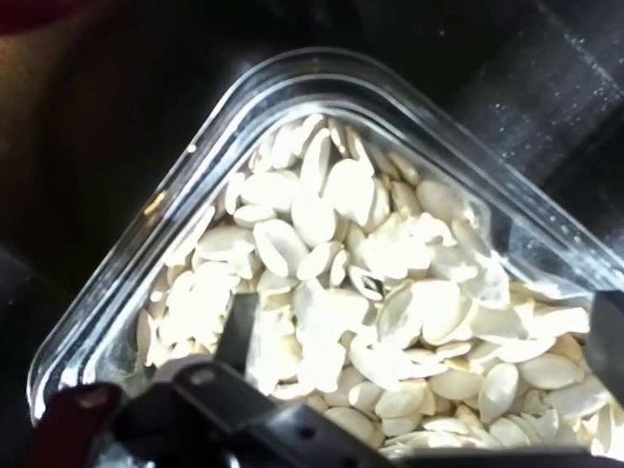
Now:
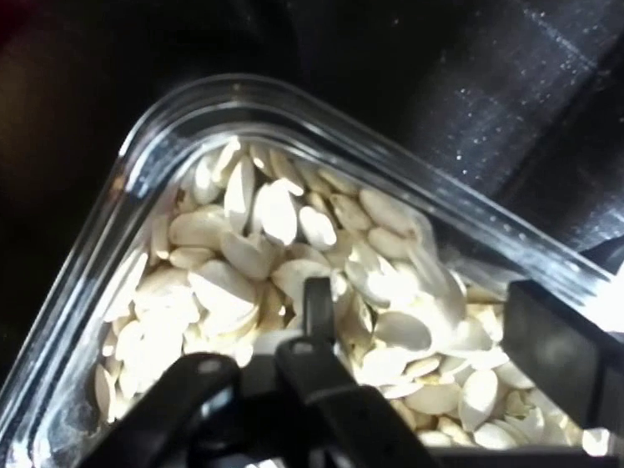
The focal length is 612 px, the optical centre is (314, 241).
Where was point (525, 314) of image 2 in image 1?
moved
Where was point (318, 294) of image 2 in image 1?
moved
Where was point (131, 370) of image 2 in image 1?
[155, 335]
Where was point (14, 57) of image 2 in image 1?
[79, 28]
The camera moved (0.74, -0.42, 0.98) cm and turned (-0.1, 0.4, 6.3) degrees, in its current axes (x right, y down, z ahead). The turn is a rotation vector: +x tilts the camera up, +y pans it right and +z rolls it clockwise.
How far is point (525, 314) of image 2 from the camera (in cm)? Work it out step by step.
Same point in image 1: it moved, so can't triangulate
Depth by eye ≈ 15.5 cm
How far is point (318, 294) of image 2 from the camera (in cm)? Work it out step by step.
Same point in image 1: it moved, so can't triangulate
Depth by eye ≈ 15.3 cm
